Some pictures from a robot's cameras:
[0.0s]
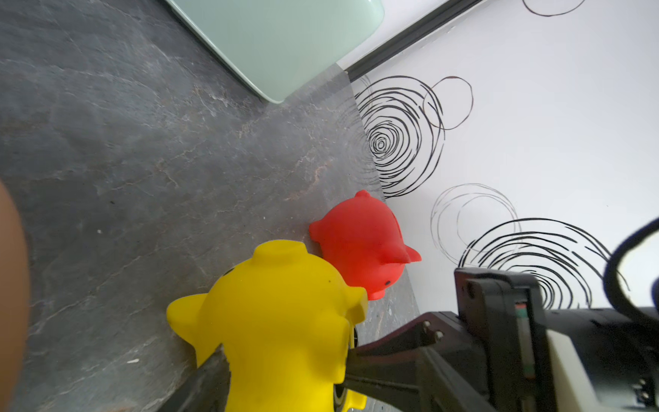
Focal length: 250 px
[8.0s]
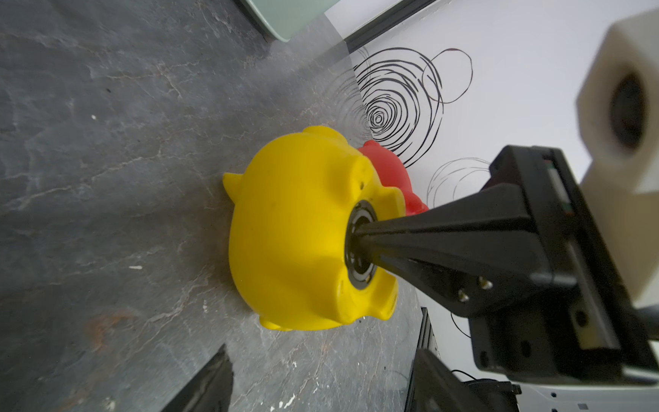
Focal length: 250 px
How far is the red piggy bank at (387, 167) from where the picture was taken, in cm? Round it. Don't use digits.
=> Twenty-eight centimetres
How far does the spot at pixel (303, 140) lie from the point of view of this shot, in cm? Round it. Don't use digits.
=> Thirteen centimetres
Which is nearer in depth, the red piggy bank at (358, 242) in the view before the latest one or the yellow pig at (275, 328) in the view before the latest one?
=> The yellow pig
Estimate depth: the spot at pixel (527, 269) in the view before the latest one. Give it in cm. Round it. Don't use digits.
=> Sixty centimetres
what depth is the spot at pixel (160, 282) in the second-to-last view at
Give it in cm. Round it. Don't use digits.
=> Sixteen centimetres
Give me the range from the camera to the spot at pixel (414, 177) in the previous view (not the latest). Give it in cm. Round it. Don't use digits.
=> Seventy-one centimetres
